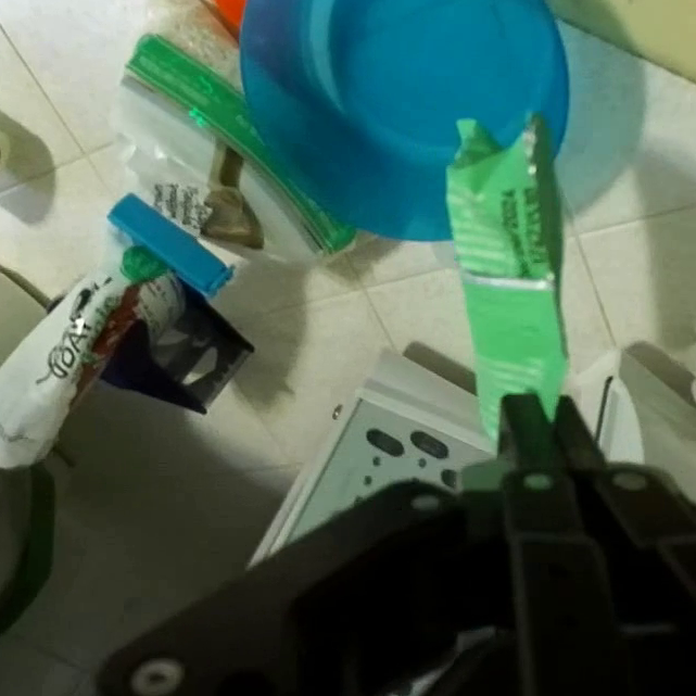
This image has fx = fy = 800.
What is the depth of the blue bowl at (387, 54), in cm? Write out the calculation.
True span ≈ 12.1 cm
Opposite edges: (248, 106), (567, 106)
Span in the image = 567 − 248 = 319 px
Depth = focal length × true span ÷ span in the image = 800 × 12.1 ÷ 319 = 30.3 cm
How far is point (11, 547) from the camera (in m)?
0.509
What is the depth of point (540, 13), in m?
0.285
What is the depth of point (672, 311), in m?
0.353
